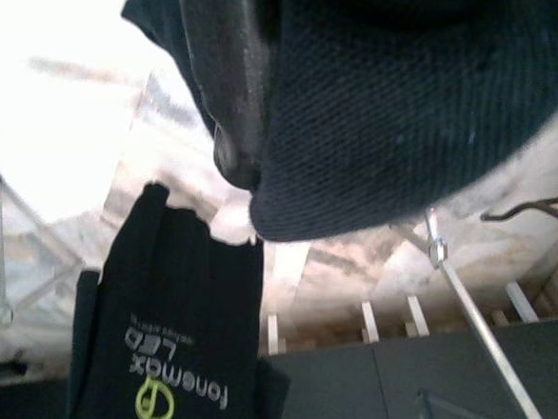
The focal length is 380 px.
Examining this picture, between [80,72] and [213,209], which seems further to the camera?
[213,209]

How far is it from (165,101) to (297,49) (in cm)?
93.6

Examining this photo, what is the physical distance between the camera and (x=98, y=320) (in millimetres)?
674

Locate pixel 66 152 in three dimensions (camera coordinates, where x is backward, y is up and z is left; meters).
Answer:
(-1.031, 0.154, 0.580)

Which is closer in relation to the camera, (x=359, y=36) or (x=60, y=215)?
(x=359, y=36)

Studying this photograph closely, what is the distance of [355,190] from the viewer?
0.077m

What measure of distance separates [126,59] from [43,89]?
0.749 ft

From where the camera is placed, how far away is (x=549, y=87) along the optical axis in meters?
0.066

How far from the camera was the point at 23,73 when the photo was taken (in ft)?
2.886

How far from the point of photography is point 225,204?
1.189 metres

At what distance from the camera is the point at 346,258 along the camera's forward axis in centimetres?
145.3

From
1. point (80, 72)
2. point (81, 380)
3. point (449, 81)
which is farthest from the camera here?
point (80, 72)

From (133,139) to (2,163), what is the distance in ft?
1.287

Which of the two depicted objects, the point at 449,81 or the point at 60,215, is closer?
the point at 449,81

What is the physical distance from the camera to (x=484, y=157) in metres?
0.074

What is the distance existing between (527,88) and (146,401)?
0.716 metres

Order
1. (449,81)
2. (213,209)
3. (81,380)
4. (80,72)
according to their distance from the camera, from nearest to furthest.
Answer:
(449,81), (81,380), (80,72), (213,209)

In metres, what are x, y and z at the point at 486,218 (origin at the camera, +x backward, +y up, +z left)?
(-1.274, -0.031, -0.694)

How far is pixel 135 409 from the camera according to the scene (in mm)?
617

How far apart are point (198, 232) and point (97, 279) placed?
0.301 m

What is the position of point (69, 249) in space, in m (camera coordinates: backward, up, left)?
(-1.325, -0.139, 0.733)

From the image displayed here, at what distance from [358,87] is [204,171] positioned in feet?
3.450

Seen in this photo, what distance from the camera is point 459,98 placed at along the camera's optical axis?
0.218 ft
